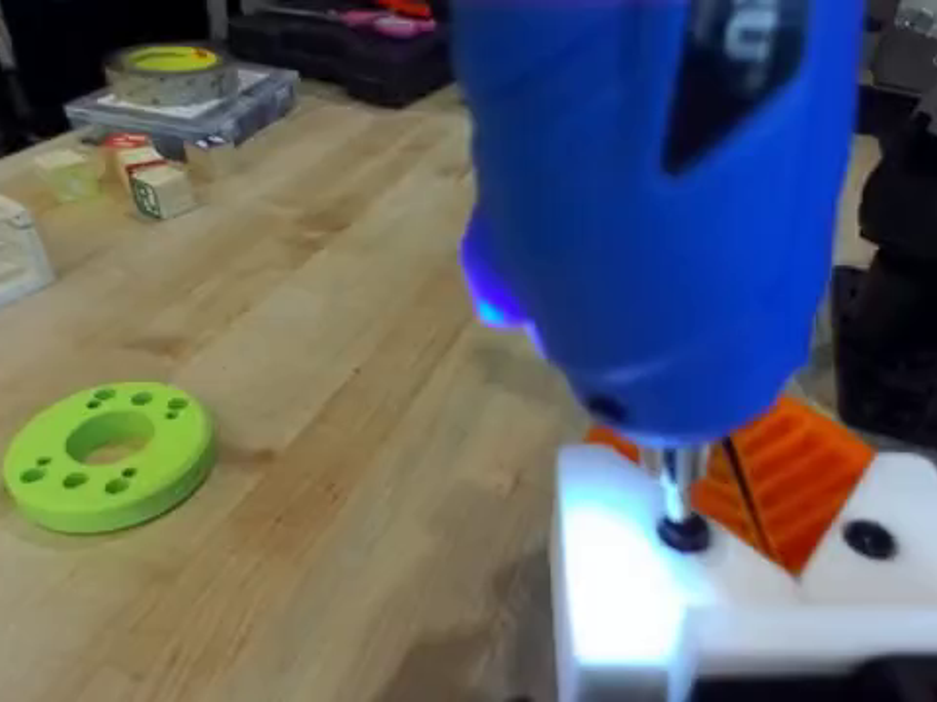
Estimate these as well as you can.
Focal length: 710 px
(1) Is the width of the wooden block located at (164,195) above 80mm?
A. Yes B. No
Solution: B.
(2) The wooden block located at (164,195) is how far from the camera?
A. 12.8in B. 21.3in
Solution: B.
